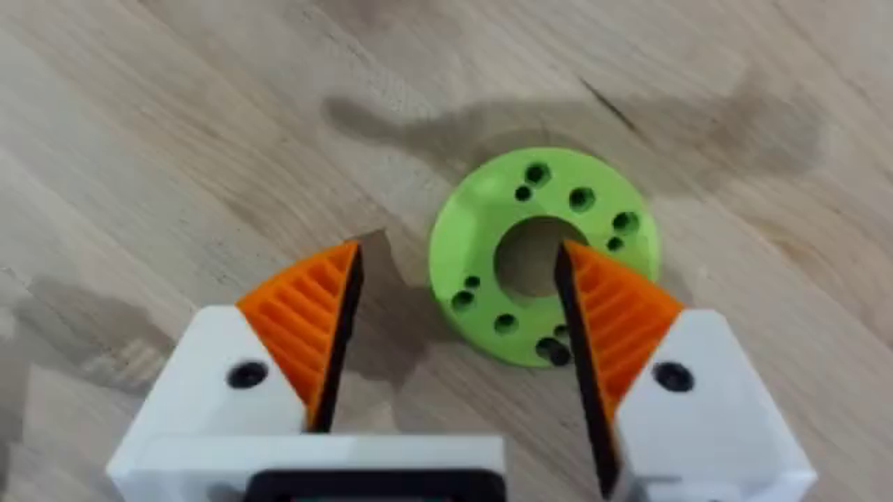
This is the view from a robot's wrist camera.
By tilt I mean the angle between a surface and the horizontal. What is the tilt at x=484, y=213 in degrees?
3 degrees
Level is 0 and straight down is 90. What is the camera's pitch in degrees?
78 degrees
